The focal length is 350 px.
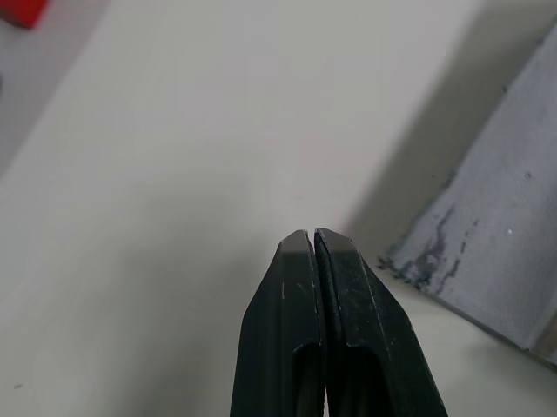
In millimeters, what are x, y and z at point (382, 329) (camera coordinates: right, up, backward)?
(19, -22, -62)

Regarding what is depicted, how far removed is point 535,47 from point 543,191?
6.6 centimetres

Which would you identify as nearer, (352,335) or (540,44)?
(352,335)

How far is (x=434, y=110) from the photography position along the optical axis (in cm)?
15.9

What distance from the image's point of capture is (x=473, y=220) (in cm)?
13.5

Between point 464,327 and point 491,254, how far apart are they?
3.0 cm

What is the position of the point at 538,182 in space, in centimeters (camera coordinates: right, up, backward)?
(10.3, 1.1, -13.5)

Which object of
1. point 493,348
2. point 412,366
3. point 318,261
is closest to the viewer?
point 412,366

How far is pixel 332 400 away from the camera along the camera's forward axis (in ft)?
0.219

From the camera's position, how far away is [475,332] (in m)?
0.130

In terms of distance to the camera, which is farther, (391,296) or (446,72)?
(446,72)

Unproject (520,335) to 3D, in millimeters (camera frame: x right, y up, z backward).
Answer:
(88, -46, -124)

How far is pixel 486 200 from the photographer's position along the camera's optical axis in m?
0.138

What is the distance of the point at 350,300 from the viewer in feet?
0.216

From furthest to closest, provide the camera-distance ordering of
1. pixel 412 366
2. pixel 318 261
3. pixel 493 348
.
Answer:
pixel 493 348 → pixel 318 261 → pixel 412 366

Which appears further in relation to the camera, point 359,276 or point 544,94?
point 544,94

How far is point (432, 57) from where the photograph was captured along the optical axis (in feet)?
0.552

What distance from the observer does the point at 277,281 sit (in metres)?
0.071

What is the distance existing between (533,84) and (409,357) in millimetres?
146

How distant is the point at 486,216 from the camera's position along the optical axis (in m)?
0.135

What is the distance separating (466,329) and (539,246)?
41 millimetres
